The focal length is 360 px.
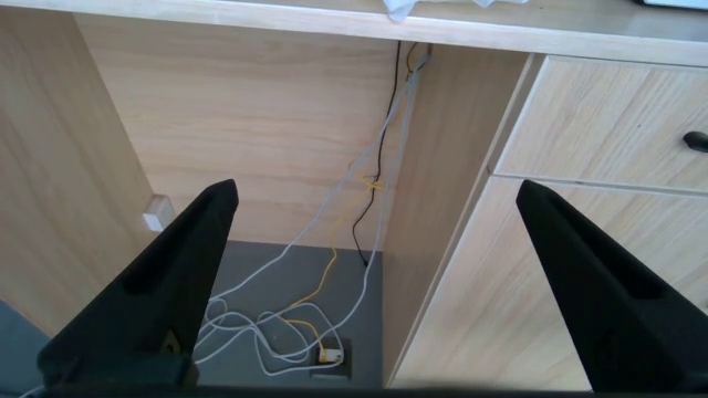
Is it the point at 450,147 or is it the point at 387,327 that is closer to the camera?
the point at 450,147

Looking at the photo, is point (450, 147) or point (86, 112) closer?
point (450, 147)

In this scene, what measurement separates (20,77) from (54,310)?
46.7 cm

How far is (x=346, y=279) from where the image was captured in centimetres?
118.9

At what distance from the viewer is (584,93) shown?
11.82 inches

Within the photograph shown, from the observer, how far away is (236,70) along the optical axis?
83.3cm

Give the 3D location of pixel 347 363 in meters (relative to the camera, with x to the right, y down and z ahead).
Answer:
(-0.017, 0.430, 1.034)

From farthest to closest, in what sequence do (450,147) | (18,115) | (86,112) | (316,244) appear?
(316,244)
(86,112)
(18,115)
(450,147)

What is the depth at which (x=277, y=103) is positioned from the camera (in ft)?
2.907

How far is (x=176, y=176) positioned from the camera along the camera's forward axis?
42.70 inches

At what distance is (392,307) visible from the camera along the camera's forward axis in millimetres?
951

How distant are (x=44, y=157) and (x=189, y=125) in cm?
30.7

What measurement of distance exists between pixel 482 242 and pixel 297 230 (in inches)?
33.32

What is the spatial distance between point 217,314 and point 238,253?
210 millimetres

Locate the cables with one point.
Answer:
(299, 321)

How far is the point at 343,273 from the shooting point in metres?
1.201

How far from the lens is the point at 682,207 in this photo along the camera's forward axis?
389 mm

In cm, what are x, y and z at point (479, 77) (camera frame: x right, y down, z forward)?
(14.4, -14.8, 42.7)
